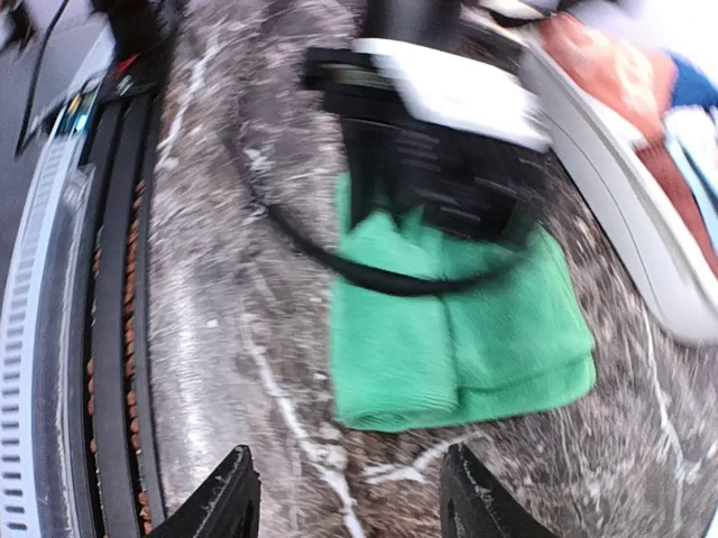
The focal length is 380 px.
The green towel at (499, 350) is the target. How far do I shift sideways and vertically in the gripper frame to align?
right: 85 millimeters, down: 41 millimeters
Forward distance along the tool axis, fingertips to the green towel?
roughly 102 millimeters
